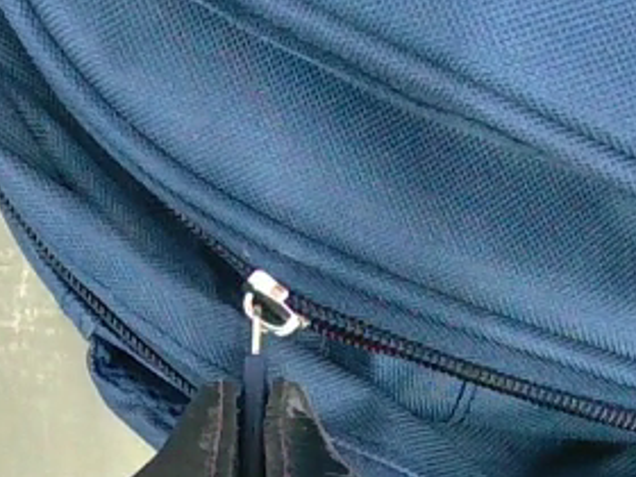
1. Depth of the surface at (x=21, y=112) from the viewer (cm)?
17.3 centimeters
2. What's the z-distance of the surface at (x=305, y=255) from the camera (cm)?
16.9 centimeters
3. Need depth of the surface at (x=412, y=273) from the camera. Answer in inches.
6.7 inches
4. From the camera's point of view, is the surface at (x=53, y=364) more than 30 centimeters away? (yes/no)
no
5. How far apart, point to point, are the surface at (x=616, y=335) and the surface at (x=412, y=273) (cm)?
4.0 centimeters
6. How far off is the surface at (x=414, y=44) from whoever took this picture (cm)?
14.8 centimeters
